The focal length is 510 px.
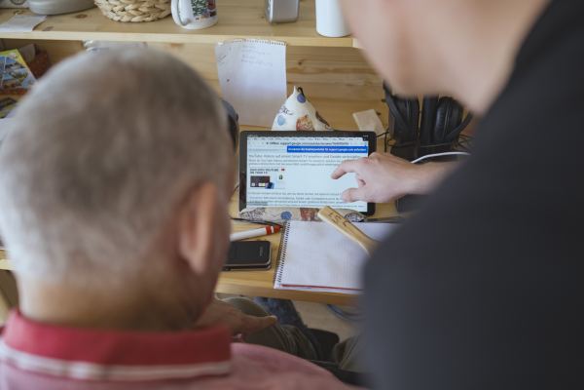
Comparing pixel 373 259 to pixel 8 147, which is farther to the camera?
pixel 8 147

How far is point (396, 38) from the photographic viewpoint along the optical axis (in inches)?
22.6

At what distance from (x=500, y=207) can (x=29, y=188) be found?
0.41 meters

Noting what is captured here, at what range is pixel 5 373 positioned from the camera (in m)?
0.53

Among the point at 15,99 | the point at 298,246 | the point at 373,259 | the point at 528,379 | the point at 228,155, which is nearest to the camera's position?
the point at 528,379

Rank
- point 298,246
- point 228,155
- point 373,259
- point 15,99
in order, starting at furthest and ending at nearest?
1. point 15,99
2. point 298,246
3. point 228,155
4. point 373,259

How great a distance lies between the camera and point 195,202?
1.74ft

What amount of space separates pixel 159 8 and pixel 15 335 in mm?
938

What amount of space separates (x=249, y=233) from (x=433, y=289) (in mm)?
777

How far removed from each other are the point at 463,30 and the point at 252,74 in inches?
36.9

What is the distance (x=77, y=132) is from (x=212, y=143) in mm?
133

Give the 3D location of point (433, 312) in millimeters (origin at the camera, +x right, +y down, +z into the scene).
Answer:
(103, 85, 373)

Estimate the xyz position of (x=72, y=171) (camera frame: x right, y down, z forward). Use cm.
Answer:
(-20, -2, 47)

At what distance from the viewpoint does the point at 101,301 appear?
0.54 meters

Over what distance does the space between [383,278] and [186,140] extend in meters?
0.24

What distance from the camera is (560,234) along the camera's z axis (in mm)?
354

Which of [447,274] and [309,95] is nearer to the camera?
[447,274]

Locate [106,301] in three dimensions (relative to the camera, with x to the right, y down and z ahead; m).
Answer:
(-0.20, 0.11, 0.54)

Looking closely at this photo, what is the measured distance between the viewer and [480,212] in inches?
14.9

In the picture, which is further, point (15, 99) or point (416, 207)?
point (15, 99)

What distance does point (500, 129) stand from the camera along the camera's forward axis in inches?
16.1

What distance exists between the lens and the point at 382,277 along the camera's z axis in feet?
1.32

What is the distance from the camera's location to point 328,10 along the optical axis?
1159 mm
